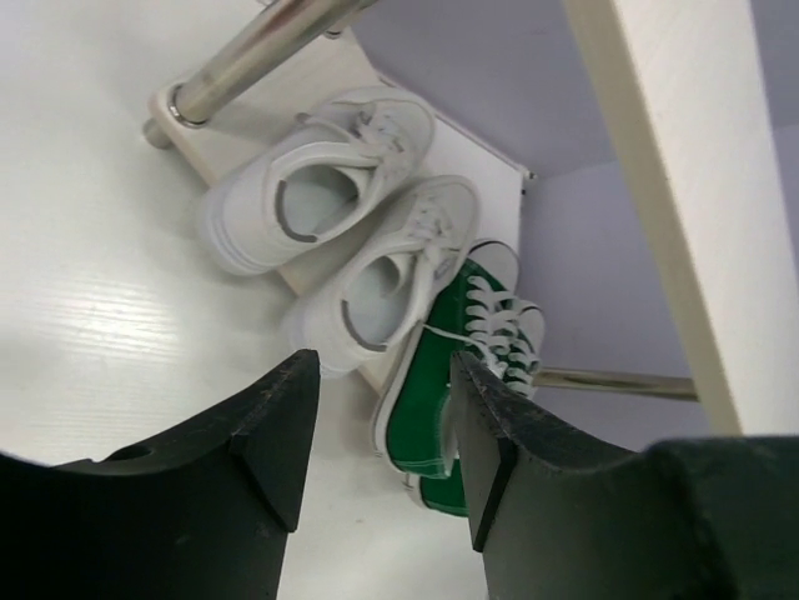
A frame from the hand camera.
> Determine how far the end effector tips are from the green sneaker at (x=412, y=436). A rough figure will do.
~28 cm
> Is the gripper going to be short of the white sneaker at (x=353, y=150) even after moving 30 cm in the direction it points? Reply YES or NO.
NO
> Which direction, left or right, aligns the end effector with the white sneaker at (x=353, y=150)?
left
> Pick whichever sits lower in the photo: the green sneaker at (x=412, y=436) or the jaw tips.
the green sneaker at (x=412, y=436)
